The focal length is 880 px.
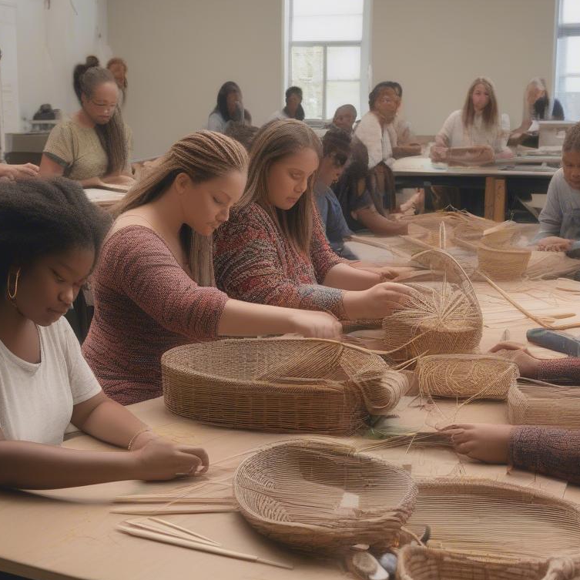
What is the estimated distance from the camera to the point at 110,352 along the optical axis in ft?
6.88

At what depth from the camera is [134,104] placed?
37.1ft

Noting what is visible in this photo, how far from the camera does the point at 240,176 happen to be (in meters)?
2.11

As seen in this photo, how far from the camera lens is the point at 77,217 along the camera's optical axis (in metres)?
1.48

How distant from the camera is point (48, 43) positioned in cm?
921

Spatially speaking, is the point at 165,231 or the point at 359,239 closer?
the point at 165,231

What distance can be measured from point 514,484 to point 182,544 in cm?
52

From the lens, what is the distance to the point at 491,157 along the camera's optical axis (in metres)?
6.55

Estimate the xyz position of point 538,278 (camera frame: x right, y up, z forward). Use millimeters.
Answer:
(935, 44, 3298)

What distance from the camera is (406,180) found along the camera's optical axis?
6.54m

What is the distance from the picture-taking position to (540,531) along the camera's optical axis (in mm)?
1272

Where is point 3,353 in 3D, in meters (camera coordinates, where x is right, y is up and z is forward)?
(-0.48, -0.11, 1.48)

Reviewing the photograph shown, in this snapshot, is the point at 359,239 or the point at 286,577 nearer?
the point at 286,577

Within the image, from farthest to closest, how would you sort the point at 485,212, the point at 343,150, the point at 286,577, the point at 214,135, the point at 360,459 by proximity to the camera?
1. the point at 485,212
2. the point at 343,150
3. the point at 214,135
4. the point at 360,459
5. the point at 286,577

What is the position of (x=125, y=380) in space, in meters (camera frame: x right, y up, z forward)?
(-0.39, -0.21, 2.08)

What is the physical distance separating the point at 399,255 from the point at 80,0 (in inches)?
300

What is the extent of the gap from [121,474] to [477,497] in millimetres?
566

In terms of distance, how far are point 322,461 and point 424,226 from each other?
2903 mm

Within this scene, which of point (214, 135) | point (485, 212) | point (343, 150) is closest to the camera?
point (214, 135)

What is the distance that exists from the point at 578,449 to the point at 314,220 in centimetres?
165

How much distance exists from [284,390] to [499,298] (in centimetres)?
155

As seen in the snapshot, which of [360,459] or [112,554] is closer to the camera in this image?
[112,554]

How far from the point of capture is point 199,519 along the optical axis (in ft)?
4.25
